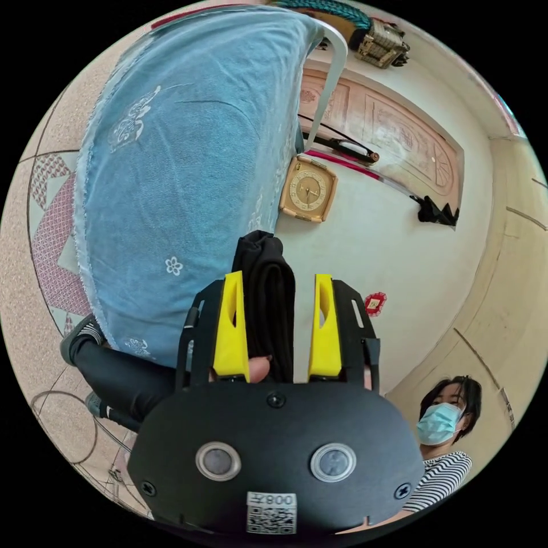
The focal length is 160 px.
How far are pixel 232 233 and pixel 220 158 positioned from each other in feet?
0.466

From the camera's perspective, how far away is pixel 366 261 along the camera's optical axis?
1.727 meters

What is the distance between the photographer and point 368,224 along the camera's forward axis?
1550mm

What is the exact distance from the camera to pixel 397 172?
122.0 cm

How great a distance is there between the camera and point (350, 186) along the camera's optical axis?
141.5 cm

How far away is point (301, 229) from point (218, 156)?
1573 mm

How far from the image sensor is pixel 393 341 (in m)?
2.166

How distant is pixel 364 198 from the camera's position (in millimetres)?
1444

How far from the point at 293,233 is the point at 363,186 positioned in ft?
3.062

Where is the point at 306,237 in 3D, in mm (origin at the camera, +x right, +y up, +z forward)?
(341, 446, 1707)

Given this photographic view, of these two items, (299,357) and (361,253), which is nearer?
(361,253)

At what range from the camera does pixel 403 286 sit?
1.779 metres

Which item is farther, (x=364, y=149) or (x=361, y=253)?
(x=361, y=253)

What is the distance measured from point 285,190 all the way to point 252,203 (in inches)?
43.53

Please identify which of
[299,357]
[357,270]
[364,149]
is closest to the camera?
[364,149]

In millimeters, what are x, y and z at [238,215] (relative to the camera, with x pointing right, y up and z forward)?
(-74, 127, 305)

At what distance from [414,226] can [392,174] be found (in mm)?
695

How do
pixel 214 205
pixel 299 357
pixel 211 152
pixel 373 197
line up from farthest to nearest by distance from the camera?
pixel 299 357
pixel 373 197
pixel 214 205
pixel 211 152

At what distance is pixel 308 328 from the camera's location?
7.348 ft

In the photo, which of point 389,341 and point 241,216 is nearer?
point 241,216

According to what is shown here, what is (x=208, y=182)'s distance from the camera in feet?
0.673

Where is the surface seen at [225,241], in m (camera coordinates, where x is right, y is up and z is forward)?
(-0.095, 0.070, 0.288)

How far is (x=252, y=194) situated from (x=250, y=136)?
0.157 m
